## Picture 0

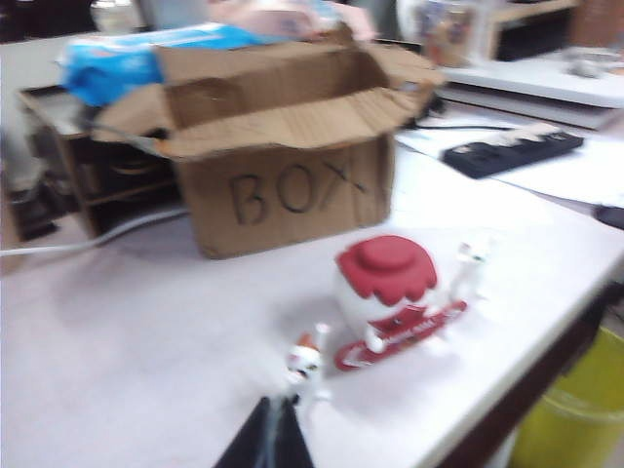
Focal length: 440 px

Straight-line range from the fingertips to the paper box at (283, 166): three hundred millimetres.
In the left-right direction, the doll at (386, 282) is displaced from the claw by forty-seven millimetres to the right.
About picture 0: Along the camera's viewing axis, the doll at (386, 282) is two hundred sixty-one millimetres out.
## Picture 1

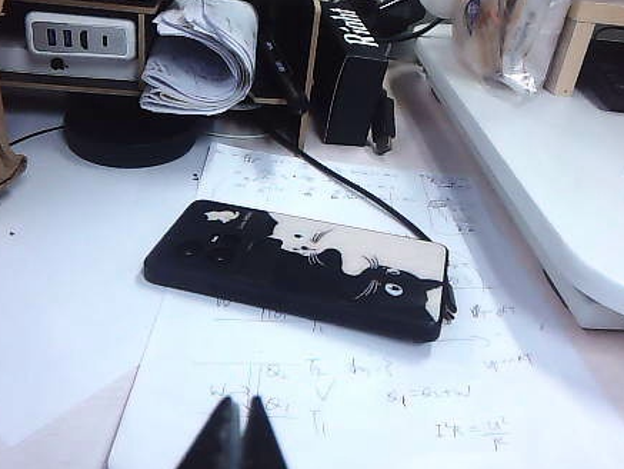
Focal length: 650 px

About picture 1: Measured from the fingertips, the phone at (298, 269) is two hundred seventy-two millimetres away.
